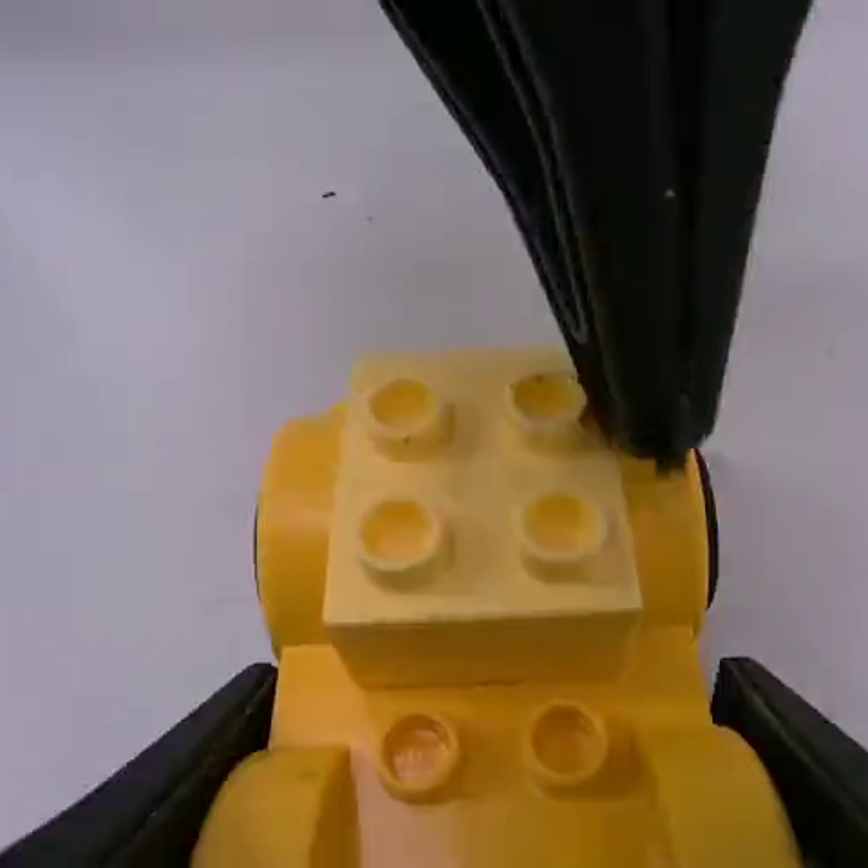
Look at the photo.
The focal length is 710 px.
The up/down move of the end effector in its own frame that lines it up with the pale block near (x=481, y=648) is two centimetres up.
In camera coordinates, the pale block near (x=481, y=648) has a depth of seven centimetres.
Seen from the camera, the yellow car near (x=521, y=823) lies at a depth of seven centimetres.
